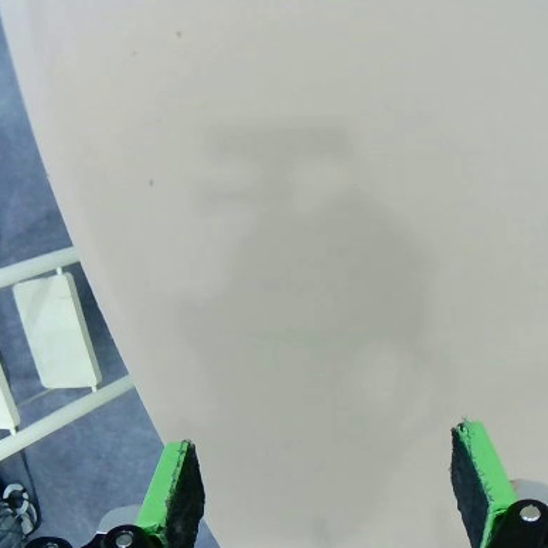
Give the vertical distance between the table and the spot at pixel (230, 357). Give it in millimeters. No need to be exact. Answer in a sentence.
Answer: The spot at pixel (230, 357) is 0 mm above the table.
